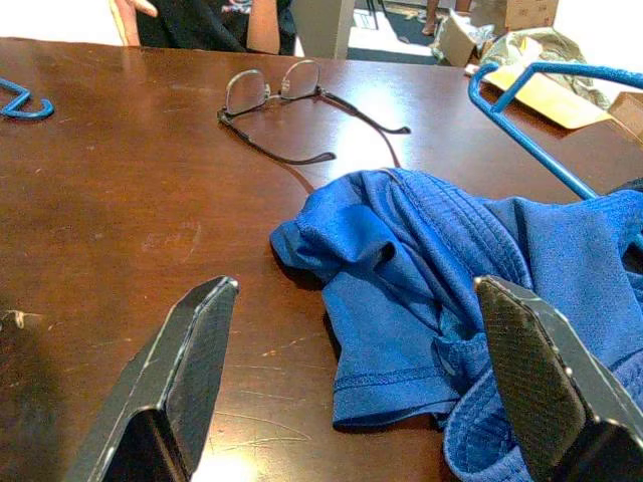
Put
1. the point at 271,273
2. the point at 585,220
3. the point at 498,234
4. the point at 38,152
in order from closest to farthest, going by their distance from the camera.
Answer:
1. the point at 585,220
2. the point at 498,234
3. the point at 271,273
4. the point at 38,152

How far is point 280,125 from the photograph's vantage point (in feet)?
1.41

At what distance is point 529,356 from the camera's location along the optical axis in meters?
0.08

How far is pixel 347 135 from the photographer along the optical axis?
1.409 feet

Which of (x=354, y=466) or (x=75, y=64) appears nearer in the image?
(x=354, y=466)

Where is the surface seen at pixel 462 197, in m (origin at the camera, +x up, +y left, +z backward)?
(0.028, -0.089, -0.257)

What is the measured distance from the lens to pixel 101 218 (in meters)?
0.30

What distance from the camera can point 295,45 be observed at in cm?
101.4

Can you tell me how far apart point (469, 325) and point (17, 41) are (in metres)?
0.62

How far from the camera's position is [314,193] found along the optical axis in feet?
0.95

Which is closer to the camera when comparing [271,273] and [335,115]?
[271,273]

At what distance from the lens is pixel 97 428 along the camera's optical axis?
64 millimetres

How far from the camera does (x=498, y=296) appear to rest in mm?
97

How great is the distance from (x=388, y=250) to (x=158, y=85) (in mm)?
369

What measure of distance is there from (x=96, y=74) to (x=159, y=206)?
262mm

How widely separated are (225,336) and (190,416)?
0.085 ft

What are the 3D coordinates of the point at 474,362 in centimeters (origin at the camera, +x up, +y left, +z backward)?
(-5.7, -7.4, -19.6)

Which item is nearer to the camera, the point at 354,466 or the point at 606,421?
the point at 606,421

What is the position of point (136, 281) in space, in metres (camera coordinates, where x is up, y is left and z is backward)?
(-0.025, 0.117, -0.263)

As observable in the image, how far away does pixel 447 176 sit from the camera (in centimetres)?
39.3

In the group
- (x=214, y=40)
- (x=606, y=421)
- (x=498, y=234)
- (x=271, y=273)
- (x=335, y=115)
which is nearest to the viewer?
(x=606, y=421)

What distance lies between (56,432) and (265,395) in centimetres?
9.8

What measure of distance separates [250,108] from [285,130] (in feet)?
0.17
